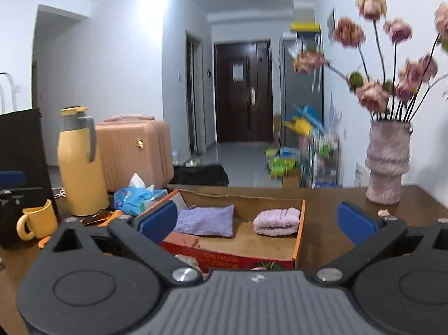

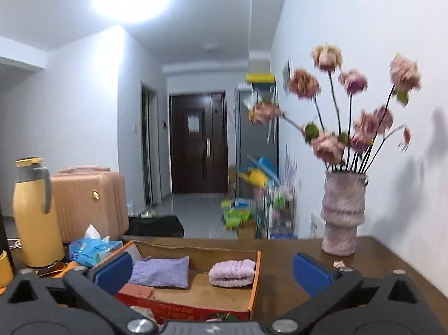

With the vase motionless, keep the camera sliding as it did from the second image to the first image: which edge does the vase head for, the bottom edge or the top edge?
the top edge

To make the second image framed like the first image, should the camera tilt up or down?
down

